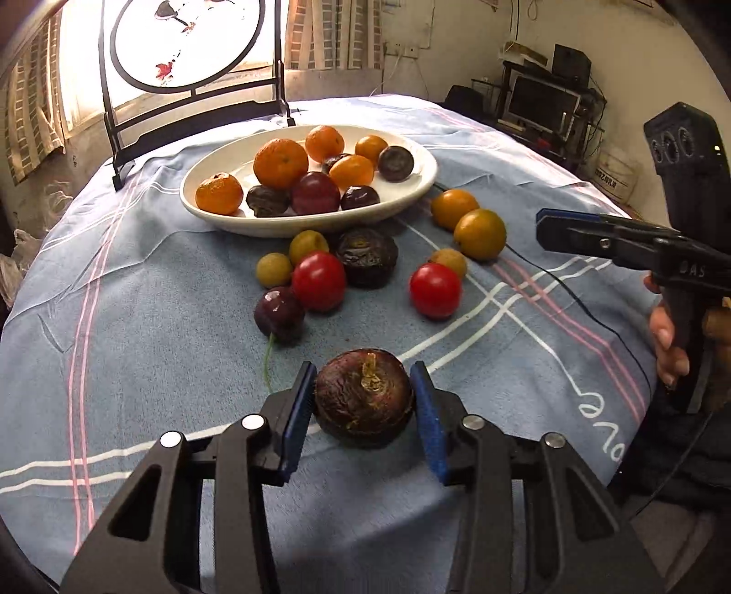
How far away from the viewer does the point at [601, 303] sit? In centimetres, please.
16.2 centimeters.

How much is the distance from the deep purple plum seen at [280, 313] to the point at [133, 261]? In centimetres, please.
17.8 centimeters.

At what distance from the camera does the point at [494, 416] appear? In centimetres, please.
11.4 centimeters.

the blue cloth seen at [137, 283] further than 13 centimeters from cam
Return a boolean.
True

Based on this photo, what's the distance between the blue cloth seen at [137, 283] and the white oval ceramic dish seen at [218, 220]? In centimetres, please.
9.0 centimeters.

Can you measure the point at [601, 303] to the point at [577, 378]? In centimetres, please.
8.9 centimeters.

